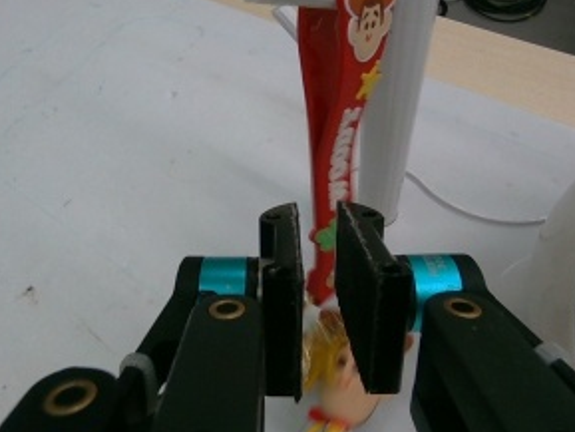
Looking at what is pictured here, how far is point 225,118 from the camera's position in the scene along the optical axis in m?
0.28

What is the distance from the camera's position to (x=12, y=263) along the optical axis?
245 millimetres

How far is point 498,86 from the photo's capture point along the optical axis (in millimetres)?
283

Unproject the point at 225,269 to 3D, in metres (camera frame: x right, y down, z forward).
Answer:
(-0.012, 0.011, 0.085)

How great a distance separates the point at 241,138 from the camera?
0.27 m

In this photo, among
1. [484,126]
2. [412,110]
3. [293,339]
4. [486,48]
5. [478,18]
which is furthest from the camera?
[478,18]

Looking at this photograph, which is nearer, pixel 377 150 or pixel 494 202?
pixel 377 150

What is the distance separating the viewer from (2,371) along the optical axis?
214 mm

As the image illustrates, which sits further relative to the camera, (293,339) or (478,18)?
(478,18)

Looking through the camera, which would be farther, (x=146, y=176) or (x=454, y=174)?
(x=146, y=176)

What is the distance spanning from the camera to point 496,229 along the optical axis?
211mm

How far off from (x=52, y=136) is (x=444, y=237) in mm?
260

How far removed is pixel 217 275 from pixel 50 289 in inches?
7.58

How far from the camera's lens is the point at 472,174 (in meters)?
0.24

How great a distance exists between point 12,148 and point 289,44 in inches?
8.10

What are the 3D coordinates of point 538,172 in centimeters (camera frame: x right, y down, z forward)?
(13.4, -2.3, 23.5)

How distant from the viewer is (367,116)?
0.16 meters

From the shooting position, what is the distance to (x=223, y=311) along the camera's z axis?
70mm

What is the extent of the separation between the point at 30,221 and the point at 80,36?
17.2 cm

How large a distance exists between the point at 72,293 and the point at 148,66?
175mm

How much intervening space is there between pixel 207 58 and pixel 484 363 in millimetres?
298

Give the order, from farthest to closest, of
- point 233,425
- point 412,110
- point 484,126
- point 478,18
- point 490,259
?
point 478,18 → point 484,126 → point 490,259 → point 412,110 → point 233,425

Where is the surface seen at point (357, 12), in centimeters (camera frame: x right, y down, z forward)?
(1.3, -3.9, 8.4)
